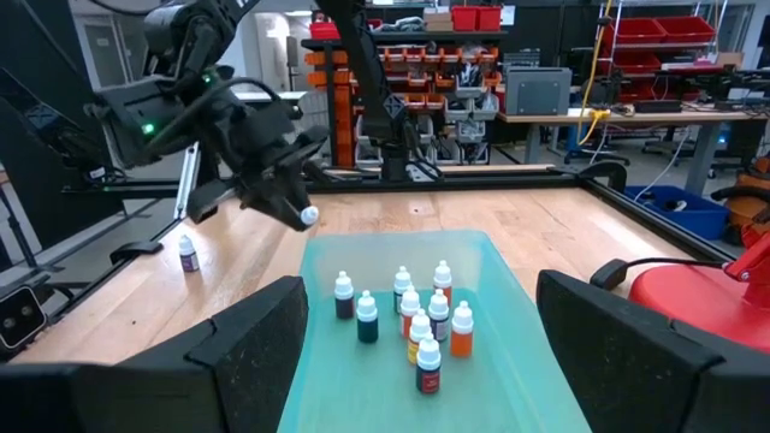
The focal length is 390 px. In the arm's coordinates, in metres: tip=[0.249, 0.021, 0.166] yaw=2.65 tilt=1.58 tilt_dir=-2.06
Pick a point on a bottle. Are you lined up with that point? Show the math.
Bottle: pixel (461, 348)
Going straight down, the gripper lands: below the picture
Gap right in the picture ≈ 0.046 m
Gap up in the picture ≈ 0.174 m
Picture right, in the arm's axes = (cos(yaw), sin(yaw)) = (cos(2.65), sin(2.65)) = (-0.882, 0.472)
Picture up, in the arm's axes = (-sin(yaw), cos(yaw)) = (-0.472, -0.882)
Move = gap right × picture right + gap up × picture up = 0.046 × (-0.882, 0.472) + 0.174 × (-0.472, -0.882) = (-0.123, -0.132) m
Goal = tip + move = (0.249, 0.021) + (-0.123, -0.132) = (0.126, -0.111) m
Distance to move = √((-0.123)² + (-0.132)²) = 0.180 m
Lined up (within 0.02 m)? 0.180 ≥ 0.02, so no
